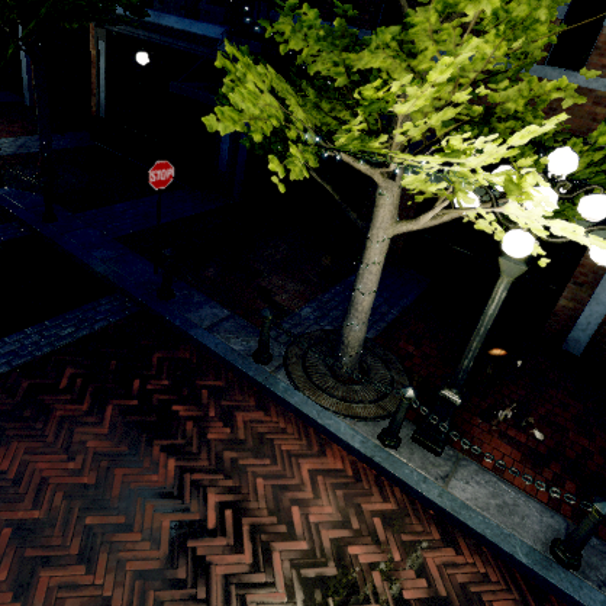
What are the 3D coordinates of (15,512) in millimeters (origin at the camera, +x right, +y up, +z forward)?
(-2695, -1931, 4370)

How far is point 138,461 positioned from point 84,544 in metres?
0.93

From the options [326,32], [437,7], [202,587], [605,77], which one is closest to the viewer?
[437,7]

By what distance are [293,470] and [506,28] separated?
472cm

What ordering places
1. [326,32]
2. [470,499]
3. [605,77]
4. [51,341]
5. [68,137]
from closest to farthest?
[326,32], [470,499], [51,341], [605,77], [68,137]

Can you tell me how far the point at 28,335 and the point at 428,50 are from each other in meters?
5.98

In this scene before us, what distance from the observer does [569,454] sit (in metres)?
6.40

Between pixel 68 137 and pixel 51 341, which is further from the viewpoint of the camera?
pixel 68 137

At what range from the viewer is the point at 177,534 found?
15.0 ft

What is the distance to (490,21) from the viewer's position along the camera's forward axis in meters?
3.37

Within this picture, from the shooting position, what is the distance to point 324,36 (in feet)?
12.0

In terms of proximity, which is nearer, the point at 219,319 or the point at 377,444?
the point at 377,444

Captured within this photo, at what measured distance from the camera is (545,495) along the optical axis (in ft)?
18.9

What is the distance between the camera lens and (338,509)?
16.9ft

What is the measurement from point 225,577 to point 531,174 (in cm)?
419

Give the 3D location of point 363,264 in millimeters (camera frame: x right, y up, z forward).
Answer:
(729, 503, 5766)

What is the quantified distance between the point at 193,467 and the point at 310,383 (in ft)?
6.36

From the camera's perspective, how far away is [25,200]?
911cm

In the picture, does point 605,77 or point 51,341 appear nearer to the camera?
point 51,341

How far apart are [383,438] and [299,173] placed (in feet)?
11.4

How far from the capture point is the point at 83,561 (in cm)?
418

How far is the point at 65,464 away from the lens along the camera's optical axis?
4860mm

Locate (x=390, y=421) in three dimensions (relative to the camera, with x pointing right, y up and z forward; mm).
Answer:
(1026, -1374, 5742)
